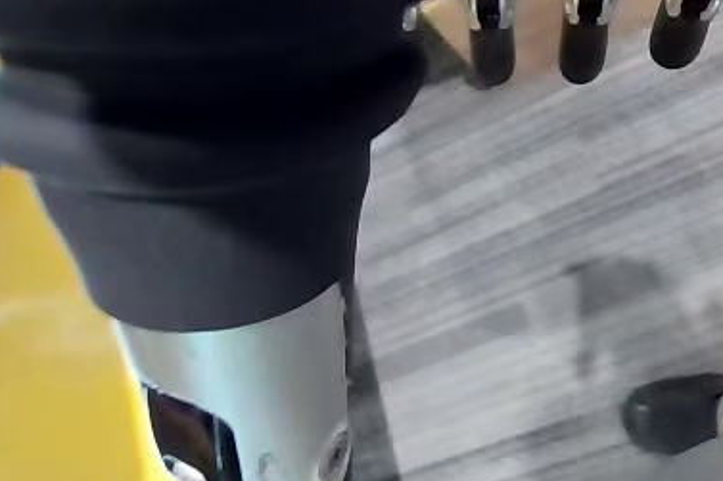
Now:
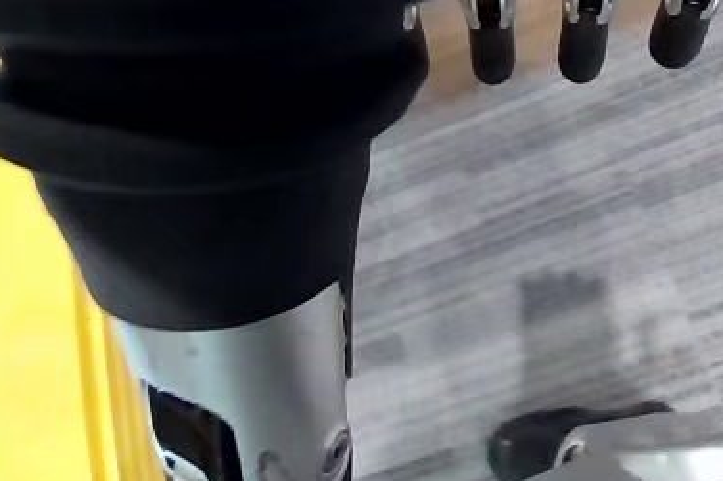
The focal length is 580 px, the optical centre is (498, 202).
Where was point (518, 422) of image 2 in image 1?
[653, 388]
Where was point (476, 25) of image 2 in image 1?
on the gripper
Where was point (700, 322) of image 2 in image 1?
out of view
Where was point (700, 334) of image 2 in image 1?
out of view
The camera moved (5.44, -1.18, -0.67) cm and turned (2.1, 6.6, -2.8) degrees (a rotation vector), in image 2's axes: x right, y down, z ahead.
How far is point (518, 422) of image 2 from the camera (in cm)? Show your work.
In image 1: (653, 388)
Lens distortion: small
Without the rotation = (653, 388) rotated by (-2.1, -6.6, 2.8) degrees = (575, 413)
Shift in x = 575 - 518 = 57 px
Pixels from centre = 575 - 498 = 77 px
Depth = (focal length · move right - pixels from centre · move ahead) / shift = (580 · 5.44 - 77 · (-0.67)) / 57 = (3155.2 - (-51.59)) / 57 = 3206.79 / 57 = 56.3 cm
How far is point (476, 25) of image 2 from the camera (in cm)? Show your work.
In image 1: it moves with the camera, so can't triangulate
Estimated depth ≈ 16.5 cm
